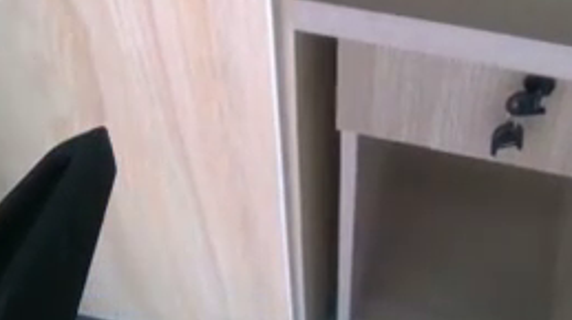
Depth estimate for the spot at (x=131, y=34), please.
56.4 centimeters

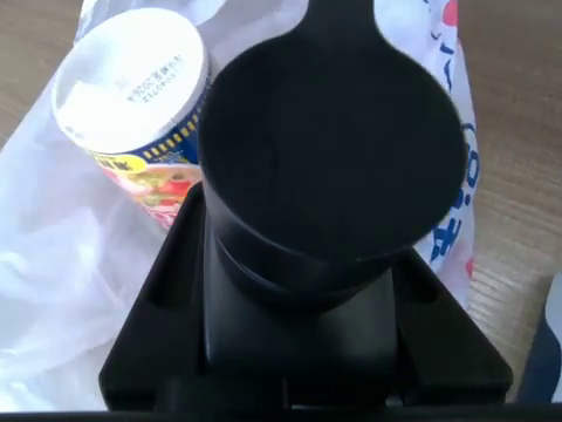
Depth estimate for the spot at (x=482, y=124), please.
23.6 centimeters

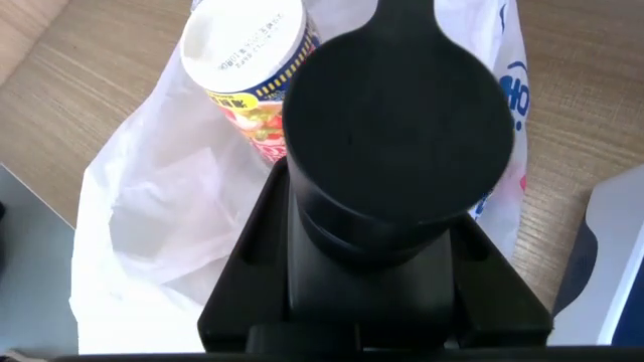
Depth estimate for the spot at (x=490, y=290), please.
7.5 centimeters

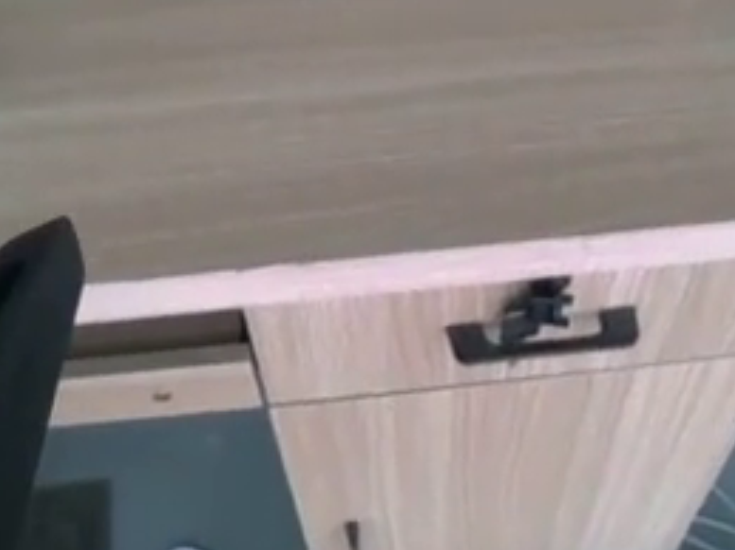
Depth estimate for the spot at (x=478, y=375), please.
55.5 centimeters

